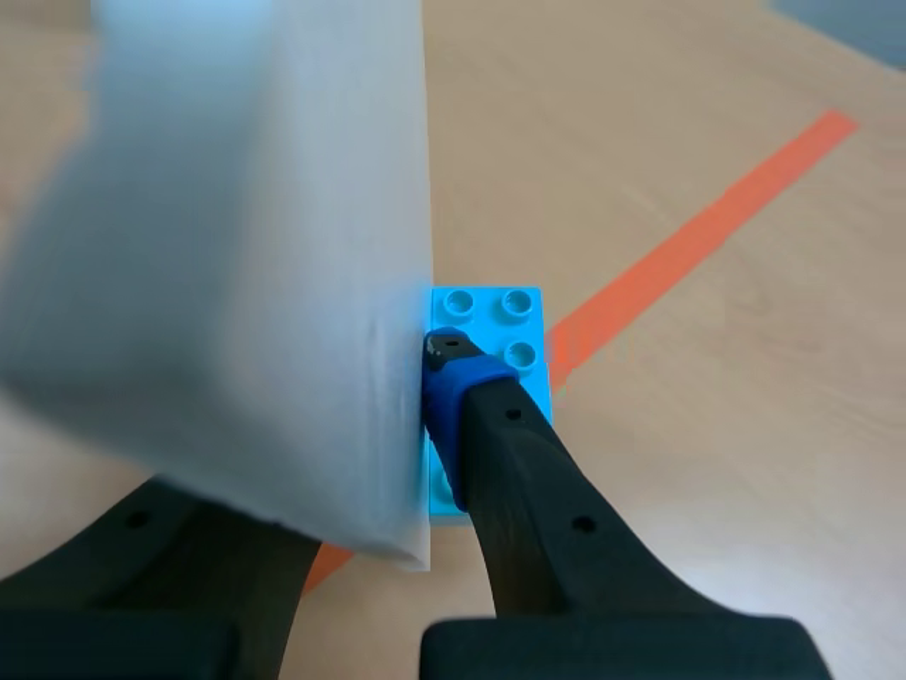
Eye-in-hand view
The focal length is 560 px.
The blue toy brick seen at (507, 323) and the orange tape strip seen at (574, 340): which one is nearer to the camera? The blue toy brick
